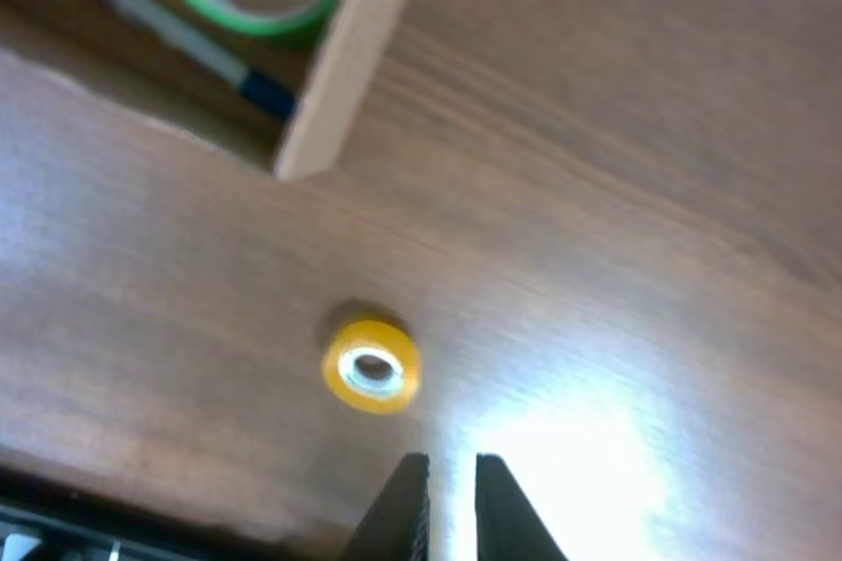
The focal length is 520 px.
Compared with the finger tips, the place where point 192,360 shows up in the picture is higher.
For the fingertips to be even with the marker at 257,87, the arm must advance 0.227 m.
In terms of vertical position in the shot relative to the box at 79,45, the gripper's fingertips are further down.
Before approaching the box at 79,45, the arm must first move 0.200 m to the left and 0.074 m up.
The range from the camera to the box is 0.273 m.
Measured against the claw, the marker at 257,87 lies left.
